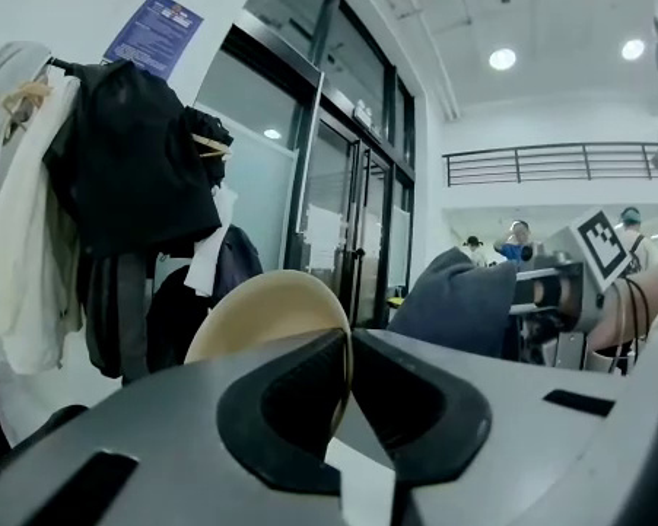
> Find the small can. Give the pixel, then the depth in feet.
The camera can't see the small can from here.
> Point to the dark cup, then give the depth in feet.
There isn't a dark cup in this view.
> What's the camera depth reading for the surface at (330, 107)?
around 5.8 feet
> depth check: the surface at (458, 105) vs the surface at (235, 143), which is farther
the surface at (458, 105)
